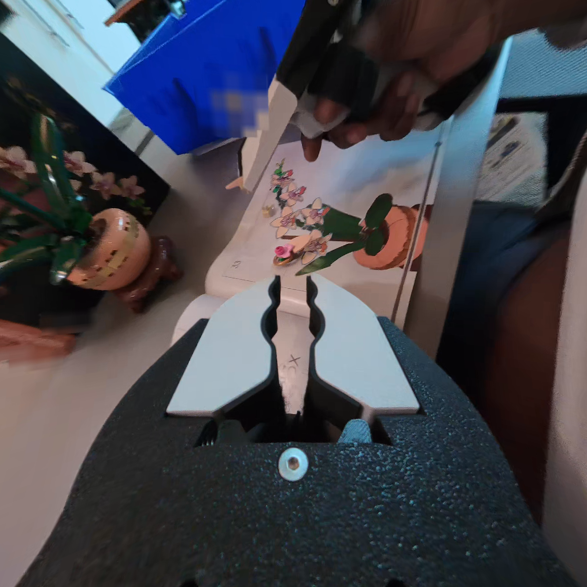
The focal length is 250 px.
- Range to point <467, 455>? In cm, please. Answer in a sentence.
- It's 5.4 cm away.
- Report the depth value at point <495, 355>. In cm, please. Tell me briefly.
- Roughly 13.3 cm.
- Say which is more distant from the camera: point <118, 376> or point <557, 384>. Answer in a sentence.
- Point <118, 376> is further away.
- From where this photo was taken, how far away is point <22, 275>? In cm, please. Answer in a sentence.
- Point <22, 275> sits about 25.5 cm away.
- I'd like to know which is nearer the camera: point <112, 64> or point <197, 293>. Tell me briefly.
- Point <197, 293>, it seems.
- Can you estimate how far point <467, 455> is from point <197, 293>? In cm, please. Answer in a sentence.
- They're about 23.5 cm apart.
- Length of the straight line joining point <22, 275> and point <112, 64>? In cm, please. Tell me briefly.
- Around 512.8 cm, point to point.
